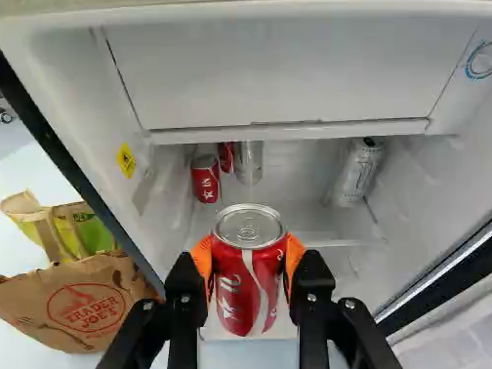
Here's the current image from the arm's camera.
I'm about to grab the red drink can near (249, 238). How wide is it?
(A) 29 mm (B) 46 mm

(B) 46 mm

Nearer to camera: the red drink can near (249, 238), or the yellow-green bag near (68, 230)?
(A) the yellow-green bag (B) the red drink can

(B) the red drink can

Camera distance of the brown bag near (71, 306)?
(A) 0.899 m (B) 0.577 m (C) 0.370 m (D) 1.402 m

(B) 0.577 m

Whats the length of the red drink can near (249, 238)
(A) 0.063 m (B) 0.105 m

(B) 0.105 m

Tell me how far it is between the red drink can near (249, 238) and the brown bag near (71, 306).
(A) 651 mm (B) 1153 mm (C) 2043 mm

(A) 651 mm

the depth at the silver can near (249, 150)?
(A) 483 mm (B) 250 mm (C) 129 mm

(A) 483 mm

